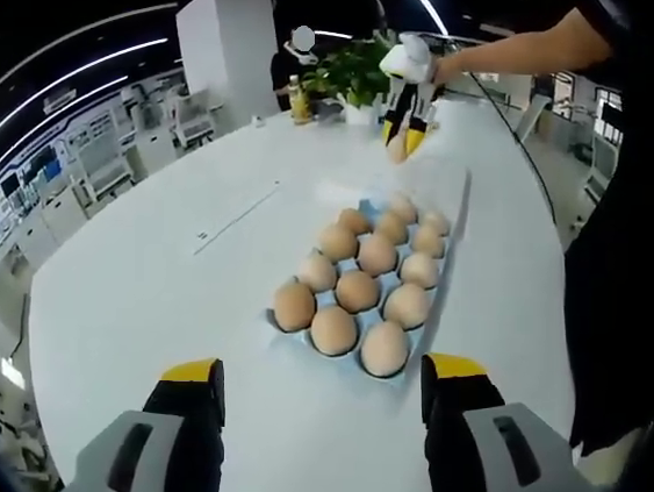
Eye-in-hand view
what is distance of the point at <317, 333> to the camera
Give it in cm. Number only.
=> 19.9
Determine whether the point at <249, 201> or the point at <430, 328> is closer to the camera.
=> point at <430, 328>
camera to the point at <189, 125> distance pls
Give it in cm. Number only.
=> 209.1
